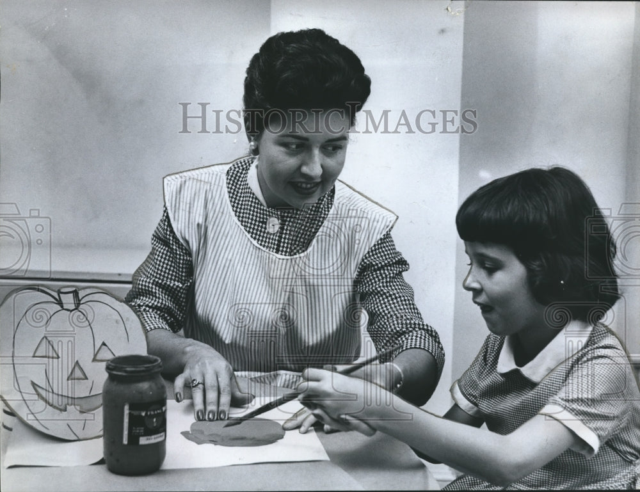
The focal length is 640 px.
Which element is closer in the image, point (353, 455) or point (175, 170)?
point (353, 455)

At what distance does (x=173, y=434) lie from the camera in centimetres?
119

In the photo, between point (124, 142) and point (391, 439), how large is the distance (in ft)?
2.75

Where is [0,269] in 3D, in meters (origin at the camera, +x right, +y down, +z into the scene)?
(-0.70, 0.05, 1.40)

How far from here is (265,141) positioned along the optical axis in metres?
1.38

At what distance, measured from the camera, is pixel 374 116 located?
1.41m

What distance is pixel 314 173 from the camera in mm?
1355

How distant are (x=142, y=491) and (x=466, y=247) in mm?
817

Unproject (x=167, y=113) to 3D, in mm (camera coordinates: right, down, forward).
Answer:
(-333, -289, 1396)

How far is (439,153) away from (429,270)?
0.26 meters

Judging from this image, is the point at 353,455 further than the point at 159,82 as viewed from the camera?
No

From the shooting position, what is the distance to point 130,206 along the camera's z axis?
1406 mm

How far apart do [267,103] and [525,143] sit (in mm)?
576

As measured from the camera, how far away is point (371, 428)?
1229 mm

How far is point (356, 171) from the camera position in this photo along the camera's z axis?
1.42m

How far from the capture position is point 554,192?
1389mm

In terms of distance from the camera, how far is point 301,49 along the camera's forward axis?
1.34 meters

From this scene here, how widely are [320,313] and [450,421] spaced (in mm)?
374

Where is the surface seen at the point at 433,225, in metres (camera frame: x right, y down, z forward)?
(0.25, -0.05, 1.43)

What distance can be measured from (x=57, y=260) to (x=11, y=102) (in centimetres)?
36
